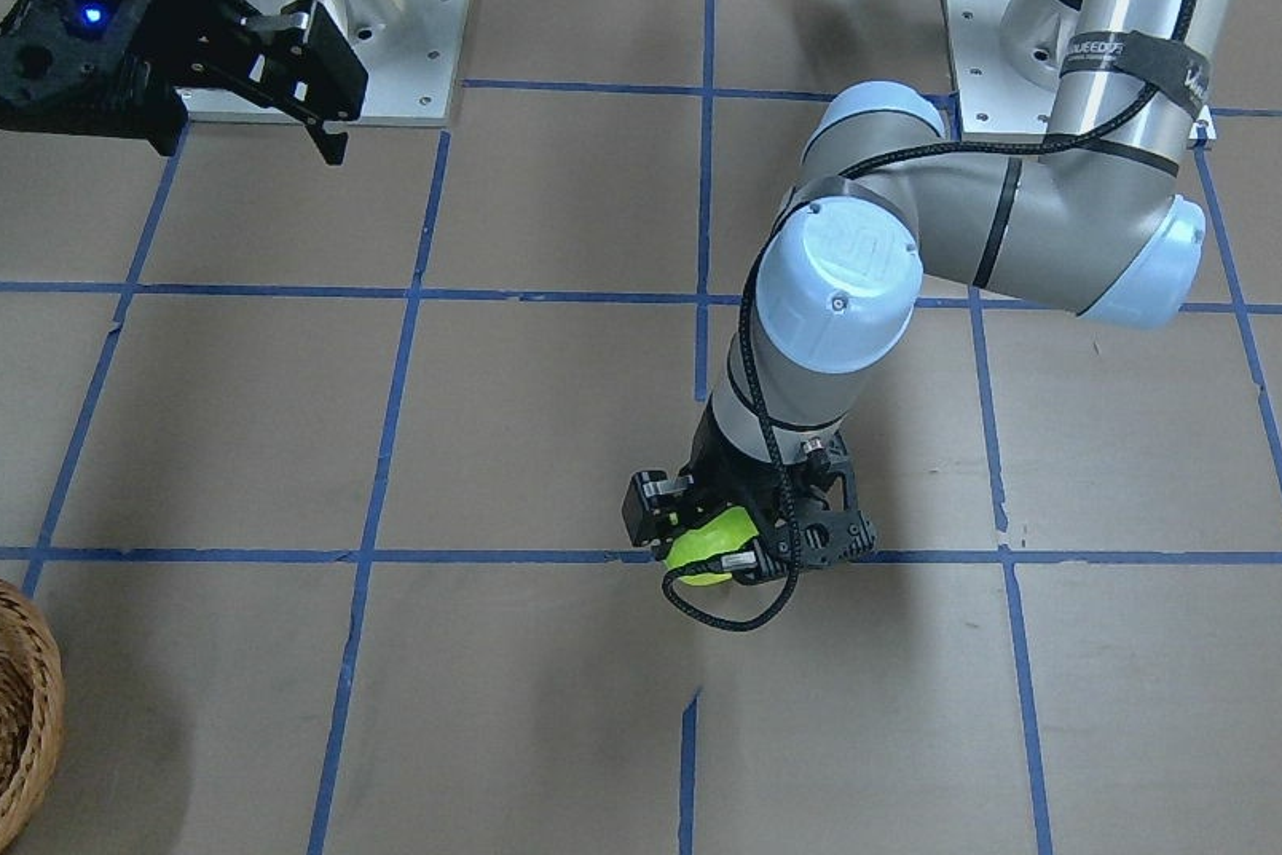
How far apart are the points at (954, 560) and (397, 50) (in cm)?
72.5
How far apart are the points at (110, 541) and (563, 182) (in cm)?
47.1
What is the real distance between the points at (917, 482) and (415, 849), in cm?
44.8
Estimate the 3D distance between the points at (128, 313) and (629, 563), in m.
0.49
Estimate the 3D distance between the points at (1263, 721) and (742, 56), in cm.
76.3
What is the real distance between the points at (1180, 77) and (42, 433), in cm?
86.8
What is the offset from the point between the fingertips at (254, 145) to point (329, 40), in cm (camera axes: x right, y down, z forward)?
7.2, -3.4, -7.5
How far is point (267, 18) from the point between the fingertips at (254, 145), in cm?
11.0
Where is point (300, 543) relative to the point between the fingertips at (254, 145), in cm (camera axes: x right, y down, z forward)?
-7.5, 25.0, 23.0
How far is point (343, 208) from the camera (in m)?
1.00
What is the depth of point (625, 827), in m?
0.75
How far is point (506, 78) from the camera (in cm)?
108.5
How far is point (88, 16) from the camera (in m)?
0.46
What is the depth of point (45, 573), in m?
0.82
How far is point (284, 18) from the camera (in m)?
0.52
